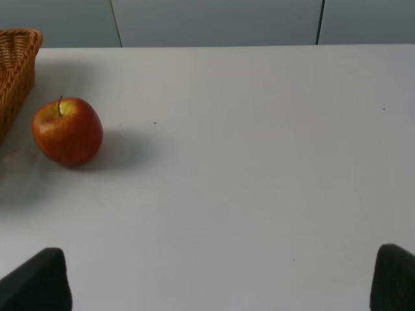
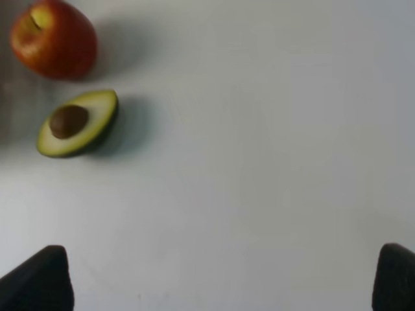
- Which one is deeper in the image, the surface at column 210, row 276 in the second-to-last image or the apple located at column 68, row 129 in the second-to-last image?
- The apple located at column 68, row 129 in the second-to-last image
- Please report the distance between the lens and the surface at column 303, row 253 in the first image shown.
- 16.3 in
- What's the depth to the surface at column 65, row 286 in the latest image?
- 4.7 in
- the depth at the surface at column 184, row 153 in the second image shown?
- 15.2 in
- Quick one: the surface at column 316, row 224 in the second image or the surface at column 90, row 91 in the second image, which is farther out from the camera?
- The surface at column 90, row 91 in the second image
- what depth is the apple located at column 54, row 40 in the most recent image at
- 15.2 in
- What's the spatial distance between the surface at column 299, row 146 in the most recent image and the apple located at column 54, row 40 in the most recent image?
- 10.1 in
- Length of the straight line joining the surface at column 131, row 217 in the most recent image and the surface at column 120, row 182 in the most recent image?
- 1.5 in
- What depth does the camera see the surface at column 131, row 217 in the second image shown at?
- 15.1 in
